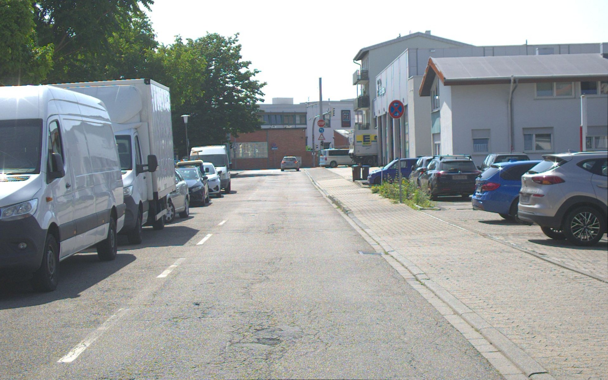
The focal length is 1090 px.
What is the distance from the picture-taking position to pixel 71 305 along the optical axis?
498 inches

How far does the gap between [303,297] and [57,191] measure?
3214 mm

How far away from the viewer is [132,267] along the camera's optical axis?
55.8 feet

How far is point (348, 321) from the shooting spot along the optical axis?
11.1 m

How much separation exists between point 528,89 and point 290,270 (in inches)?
1695

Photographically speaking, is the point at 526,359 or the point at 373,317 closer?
the point at 526,359

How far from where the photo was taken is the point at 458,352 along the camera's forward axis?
9229 millimetres

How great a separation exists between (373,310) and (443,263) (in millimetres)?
5226

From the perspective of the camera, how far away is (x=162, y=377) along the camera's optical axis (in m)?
8.32

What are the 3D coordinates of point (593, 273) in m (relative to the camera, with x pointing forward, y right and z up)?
(14.37, 3.86, -1.15)

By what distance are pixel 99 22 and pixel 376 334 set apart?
1117 inches

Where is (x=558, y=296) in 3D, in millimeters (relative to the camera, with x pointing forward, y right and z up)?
(12351, 2922, -1250)

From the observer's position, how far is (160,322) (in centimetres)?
1100

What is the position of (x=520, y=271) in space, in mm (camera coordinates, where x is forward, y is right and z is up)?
(15314, 3082, -1194)

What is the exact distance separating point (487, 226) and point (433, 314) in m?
12.8

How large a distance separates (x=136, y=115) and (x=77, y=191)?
7.68 m

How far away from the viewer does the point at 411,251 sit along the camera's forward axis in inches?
742

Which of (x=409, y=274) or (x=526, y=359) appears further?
(x=409, y=274)

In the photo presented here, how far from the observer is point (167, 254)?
1908 centimetres

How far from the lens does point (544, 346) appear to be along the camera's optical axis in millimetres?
9189

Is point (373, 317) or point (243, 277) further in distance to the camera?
point (243, 277)

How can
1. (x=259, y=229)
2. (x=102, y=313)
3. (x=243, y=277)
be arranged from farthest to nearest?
(x=259, y=229) → (x=243, y=277) → (x=102, y=313)

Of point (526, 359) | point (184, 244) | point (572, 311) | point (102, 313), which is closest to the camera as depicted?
point (526, 359)
